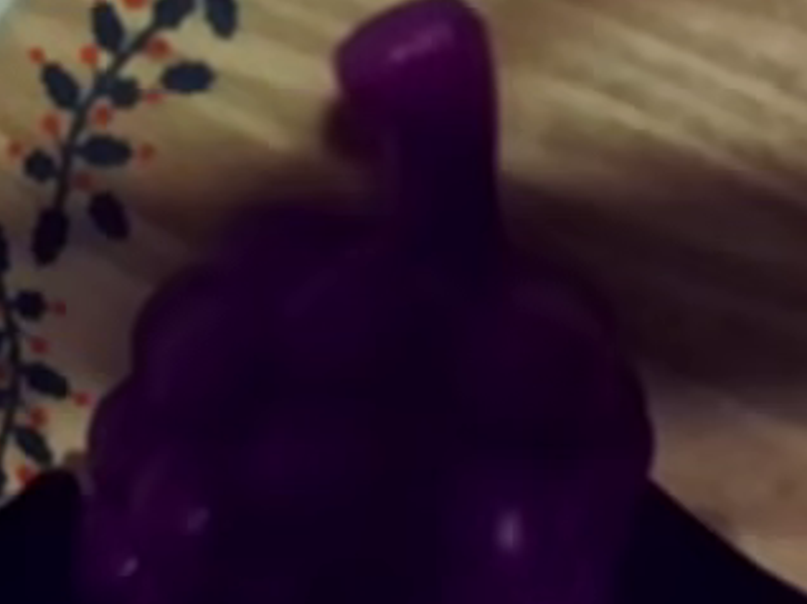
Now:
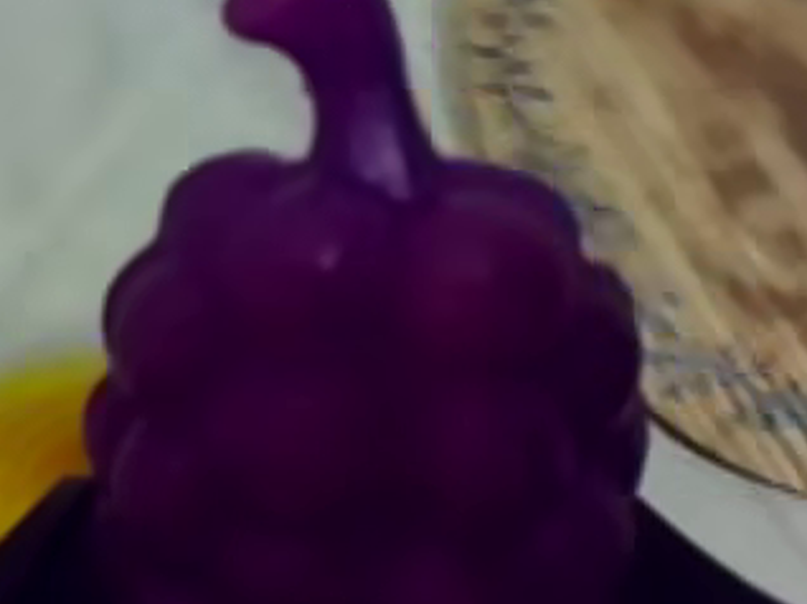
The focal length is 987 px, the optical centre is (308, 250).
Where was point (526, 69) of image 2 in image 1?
out of view
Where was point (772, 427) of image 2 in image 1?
out of view
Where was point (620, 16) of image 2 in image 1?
out of view
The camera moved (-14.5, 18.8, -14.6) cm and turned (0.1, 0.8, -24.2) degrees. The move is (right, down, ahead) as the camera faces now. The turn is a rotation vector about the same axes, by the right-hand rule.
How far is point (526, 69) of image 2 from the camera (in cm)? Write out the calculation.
Match in image 1: out of view, so can't triangulate
Depth by eye ≈ 31.5 cm
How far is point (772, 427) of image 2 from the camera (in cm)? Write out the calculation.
Match in image 1: out of view, so can't triangulate
Depth by eye ≈ 29.7 cm
